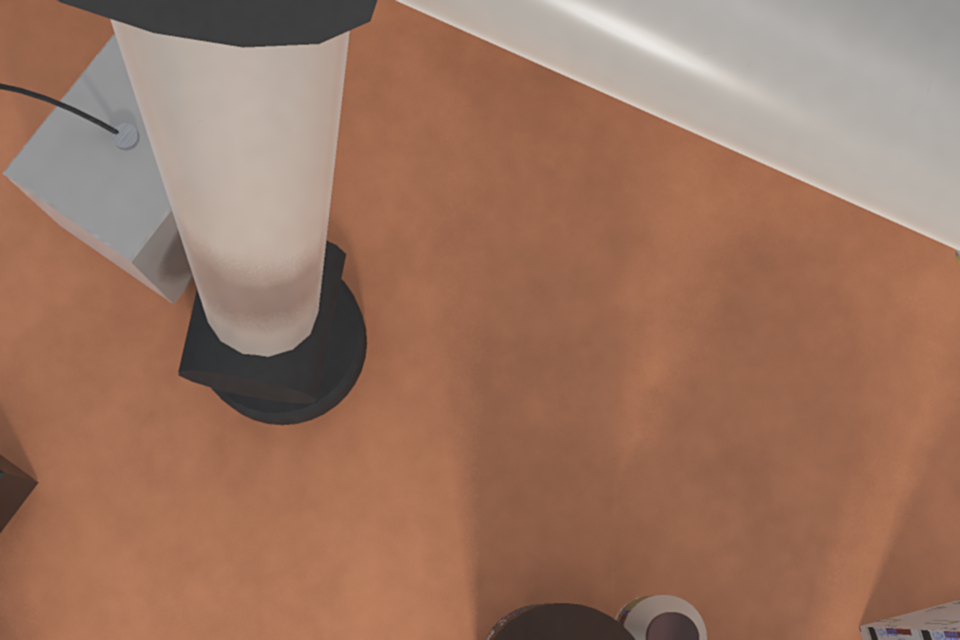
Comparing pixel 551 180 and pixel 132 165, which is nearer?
pixel 132 165

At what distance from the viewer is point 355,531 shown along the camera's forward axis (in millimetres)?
899

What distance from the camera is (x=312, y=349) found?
805mm

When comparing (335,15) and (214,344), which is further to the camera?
(214,344)

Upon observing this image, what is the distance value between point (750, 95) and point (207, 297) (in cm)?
43.9

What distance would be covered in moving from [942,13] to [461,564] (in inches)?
26.56

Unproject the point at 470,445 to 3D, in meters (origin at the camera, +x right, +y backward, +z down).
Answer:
(-0.007, -0.912, 0.086)

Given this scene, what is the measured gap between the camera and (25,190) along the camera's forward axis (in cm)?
83.7

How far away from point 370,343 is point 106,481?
20.2cm

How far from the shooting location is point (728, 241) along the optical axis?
0.942 m

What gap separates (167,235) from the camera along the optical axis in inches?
33.16

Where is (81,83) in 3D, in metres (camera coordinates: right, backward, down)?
(-0.251, -0.839, -0.149)

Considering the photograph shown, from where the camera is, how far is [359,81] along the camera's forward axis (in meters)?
0.968

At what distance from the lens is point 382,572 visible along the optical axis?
89.4 centimetres

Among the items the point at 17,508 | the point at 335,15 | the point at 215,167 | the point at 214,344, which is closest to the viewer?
the point at 335,15

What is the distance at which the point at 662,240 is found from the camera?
94.2 centimetres

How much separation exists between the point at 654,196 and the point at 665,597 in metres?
0.293

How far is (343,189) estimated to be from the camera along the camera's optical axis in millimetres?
950

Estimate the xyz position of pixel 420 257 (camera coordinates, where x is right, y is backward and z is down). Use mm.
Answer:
(-42, -940, -44)

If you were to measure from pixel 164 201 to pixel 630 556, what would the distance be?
38.4 cm

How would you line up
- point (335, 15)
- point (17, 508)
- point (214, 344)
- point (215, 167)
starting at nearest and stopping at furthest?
point (335, 15) → point (215, 167) → point (214, 344) → point (17, 508)

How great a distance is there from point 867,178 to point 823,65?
1.40 inches
